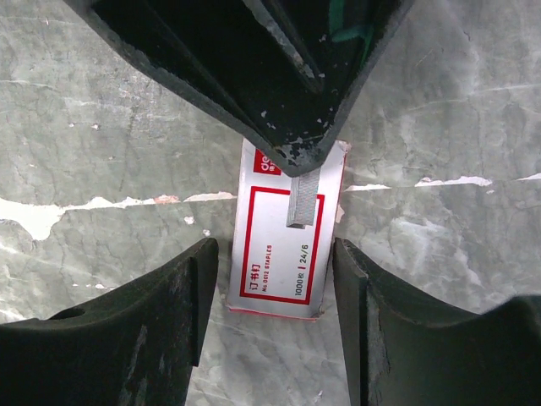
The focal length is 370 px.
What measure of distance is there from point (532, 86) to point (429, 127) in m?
0.04

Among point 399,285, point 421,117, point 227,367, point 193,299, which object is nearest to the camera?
point 399,285

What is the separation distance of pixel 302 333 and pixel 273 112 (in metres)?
0.11

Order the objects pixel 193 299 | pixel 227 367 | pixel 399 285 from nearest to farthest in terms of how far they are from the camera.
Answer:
1. pixel 399 285
2. pixel 193 299
3. pixel 227 367

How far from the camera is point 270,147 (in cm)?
10.2

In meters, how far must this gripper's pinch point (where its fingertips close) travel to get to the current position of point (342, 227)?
0.03

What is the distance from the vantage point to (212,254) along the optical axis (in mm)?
148

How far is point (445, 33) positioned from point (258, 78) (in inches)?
3.65

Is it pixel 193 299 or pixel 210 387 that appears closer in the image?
pixel 193 299

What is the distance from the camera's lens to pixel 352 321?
99mm

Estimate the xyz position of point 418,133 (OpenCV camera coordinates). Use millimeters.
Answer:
(58, -27, 141)

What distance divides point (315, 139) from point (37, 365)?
3.06 inches

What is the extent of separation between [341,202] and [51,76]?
124 mm

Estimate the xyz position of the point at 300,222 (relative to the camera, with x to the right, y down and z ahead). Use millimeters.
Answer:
(11, 7, 135)

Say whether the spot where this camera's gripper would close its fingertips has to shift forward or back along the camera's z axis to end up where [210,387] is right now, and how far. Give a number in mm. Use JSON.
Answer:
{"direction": "forward", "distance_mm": 19}

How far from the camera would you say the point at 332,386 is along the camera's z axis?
16.5 centimetres

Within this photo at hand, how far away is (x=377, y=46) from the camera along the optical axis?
0.263ft

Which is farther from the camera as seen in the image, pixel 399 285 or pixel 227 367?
pixel 227 367

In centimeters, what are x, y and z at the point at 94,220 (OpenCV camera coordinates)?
(-7.3, 0.7, 15.6)

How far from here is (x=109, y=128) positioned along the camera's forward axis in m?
0.15

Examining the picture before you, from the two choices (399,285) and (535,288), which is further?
(535,288)

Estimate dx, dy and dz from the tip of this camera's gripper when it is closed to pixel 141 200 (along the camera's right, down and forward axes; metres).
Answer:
(-0.054, -0.019, 0.004)

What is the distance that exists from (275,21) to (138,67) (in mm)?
28

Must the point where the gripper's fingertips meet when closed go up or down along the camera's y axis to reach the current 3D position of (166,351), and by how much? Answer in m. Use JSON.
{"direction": "down", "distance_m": 0.019}

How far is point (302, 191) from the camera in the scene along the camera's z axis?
0.435ft

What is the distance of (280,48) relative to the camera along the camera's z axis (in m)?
0.08

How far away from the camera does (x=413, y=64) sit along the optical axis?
137 mm
